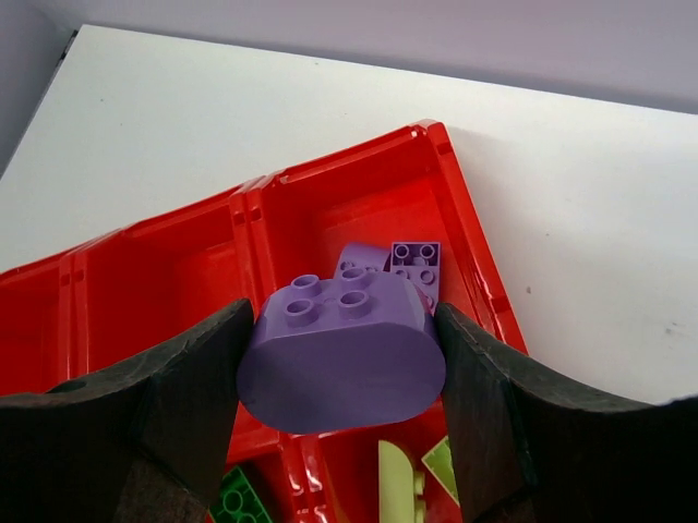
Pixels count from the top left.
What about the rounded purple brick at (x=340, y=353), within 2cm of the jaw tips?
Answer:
nope
